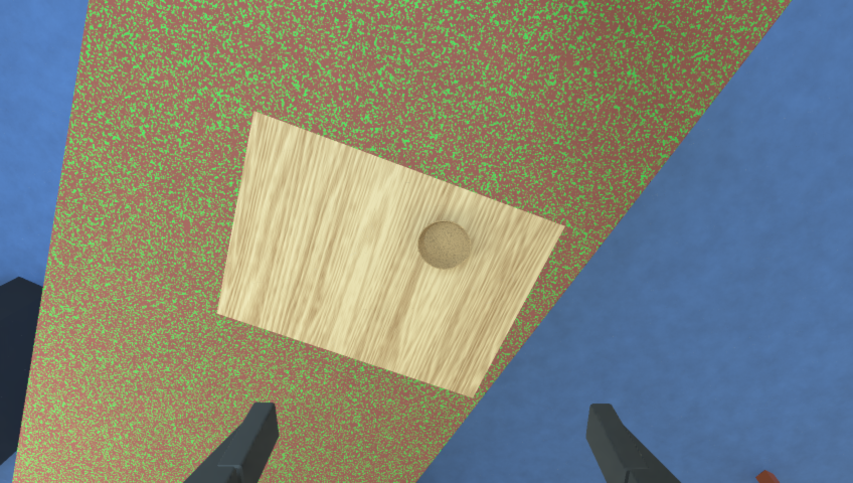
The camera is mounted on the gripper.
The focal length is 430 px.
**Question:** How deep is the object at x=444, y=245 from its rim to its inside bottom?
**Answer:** Around 1.2 centimetres.

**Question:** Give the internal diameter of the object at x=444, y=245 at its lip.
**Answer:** Around 5.8 centimetres.

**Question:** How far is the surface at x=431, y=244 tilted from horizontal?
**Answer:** Around 1°.

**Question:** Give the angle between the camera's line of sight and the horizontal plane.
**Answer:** Around 66°.

